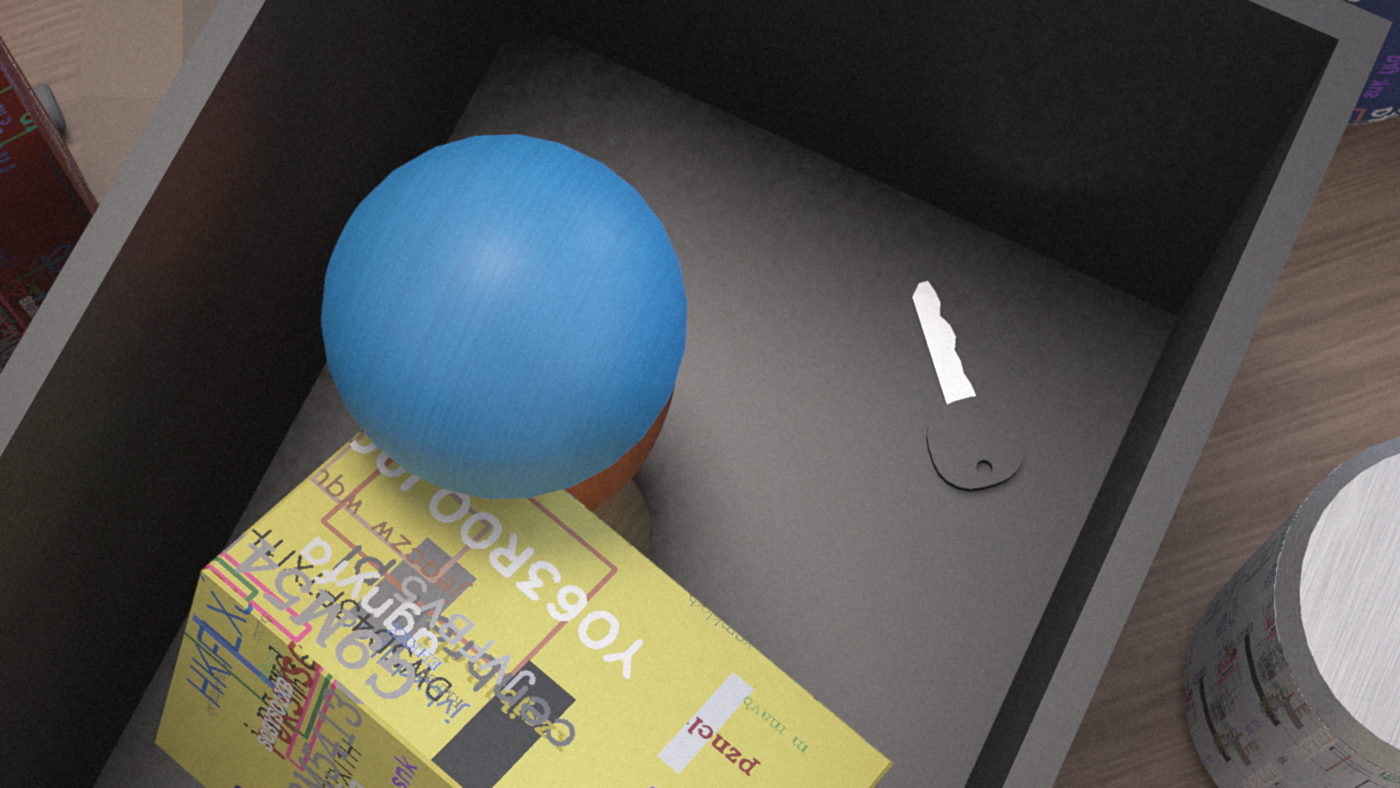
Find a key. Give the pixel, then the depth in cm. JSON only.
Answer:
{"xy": [964, 413], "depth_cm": 63.9}

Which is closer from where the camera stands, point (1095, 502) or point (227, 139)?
point (227, 139)

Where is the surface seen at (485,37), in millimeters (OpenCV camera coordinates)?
(-54, -89, 652)

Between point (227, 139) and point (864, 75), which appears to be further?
point (864, 75)

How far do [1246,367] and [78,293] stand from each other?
30.5cm

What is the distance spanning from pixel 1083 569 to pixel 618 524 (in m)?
0.119

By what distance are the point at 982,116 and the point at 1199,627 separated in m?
0.132

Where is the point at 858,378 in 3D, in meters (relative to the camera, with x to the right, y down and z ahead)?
(0.039, -0.004, 0.645)

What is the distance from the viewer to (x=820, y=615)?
24.73 inches

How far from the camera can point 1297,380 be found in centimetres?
65.0

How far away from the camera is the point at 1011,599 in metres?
0.629

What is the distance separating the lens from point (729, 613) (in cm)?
62.8

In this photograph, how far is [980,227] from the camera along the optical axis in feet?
2.153

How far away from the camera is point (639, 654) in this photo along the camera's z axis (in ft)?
1.641

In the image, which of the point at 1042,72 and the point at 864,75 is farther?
the point at 864,75

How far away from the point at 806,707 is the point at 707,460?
14.3cm

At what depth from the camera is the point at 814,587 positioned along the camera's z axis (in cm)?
63.0

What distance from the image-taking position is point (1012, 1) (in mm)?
537
